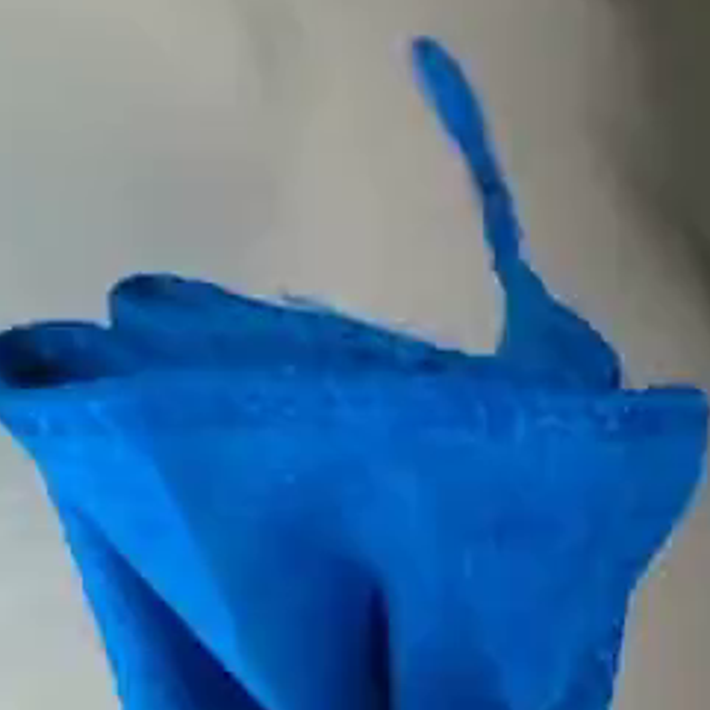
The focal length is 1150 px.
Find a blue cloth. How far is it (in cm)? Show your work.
Location: (360, 546)
Opposite edges: (91, 605), (699, 461)
Size in the image = sqrt((699 - 91)**2 + (605 - 461)**2) = 625 px
Actual size ~ 7.3 cm
Distance = focal length * actual size / size in the image = 1150 * 7.3 / 625 = 13.4 cm
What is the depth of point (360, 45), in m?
0.260
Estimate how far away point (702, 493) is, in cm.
31.0
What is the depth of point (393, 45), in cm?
26.0
